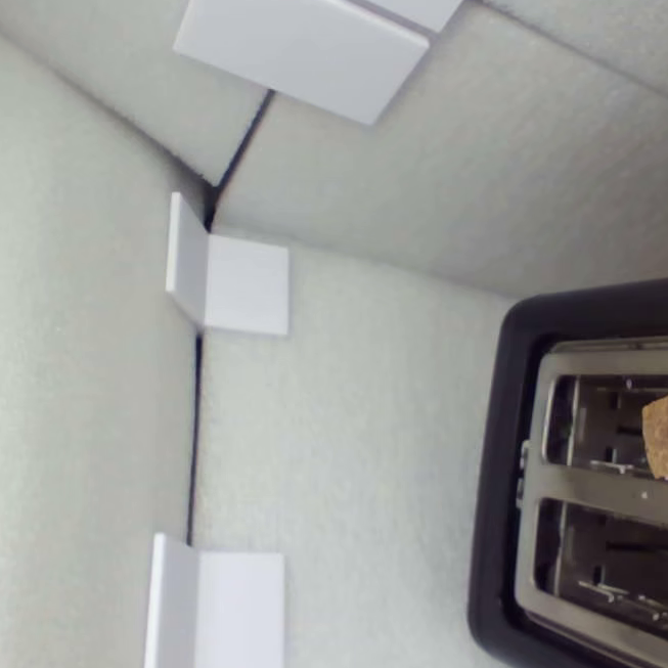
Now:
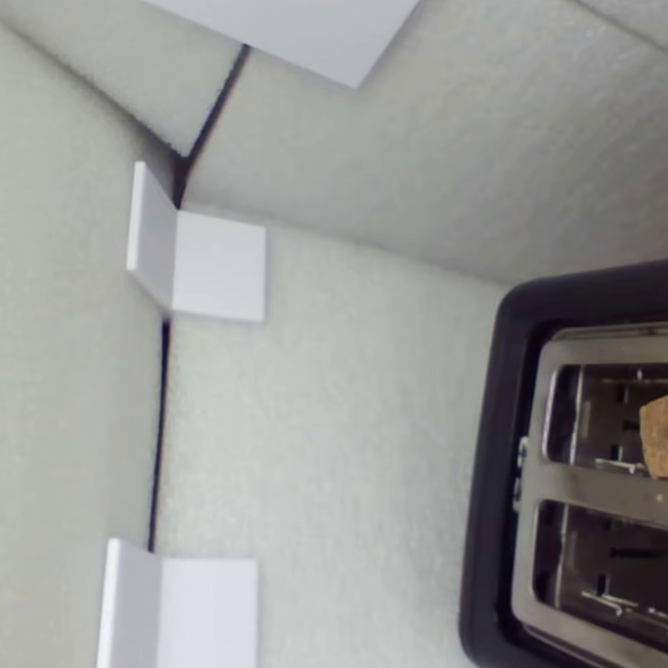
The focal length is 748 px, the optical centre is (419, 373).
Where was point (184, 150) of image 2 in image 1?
[215, 181]
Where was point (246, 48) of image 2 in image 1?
[271, 92]
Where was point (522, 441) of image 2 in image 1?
[524, 444]
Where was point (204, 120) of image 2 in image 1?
[232, 154]
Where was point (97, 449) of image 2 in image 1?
[143, 454]
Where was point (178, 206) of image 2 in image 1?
[209, 230]
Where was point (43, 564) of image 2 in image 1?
[101, 555]
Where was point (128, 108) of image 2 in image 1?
[165, 145]
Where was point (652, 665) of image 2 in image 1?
[637, 644]
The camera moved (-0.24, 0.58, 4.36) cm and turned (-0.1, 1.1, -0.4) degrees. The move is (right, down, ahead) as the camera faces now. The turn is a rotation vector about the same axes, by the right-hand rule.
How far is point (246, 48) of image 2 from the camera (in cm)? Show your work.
Match in image 1: (271, 92)
Lens distortion: small
With the camera's turn undone = (271, 92) rotated by (0.1, -1.1, 0.4) degrees = (258, 88)
Shift in y = 88 - 48 = 40 px
Pixels from centre = 88 - 373 = -285 px
Depth = (focal length · move down - pixels from centre · move ahead) / shift = (748 · 0.58 - (-285) · 4.36) / 40 = (433.84 - (-1242.6)) / 40 = 1676.44 / 40 = 41.9 cm
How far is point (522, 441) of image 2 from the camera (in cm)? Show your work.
Match in image 1: (524, 444)
Lens distortion: small
With the camera's turn undone = (524, 444) rotated by (0.1, -1.1, 0.4) degrees = (509, 443)
Shift in x = 509 - 522 = -13 px
Pixels from centre = 509 - 419 = 90 px
Depth = (focal length · move right - pixels from centre · move ahead) / shift = (748 · (-0.24) - 90 · 4.36) / (-13) = (-179.52 - 392.4) / (-13) = -571.92 / (-13) = 44.0 cm
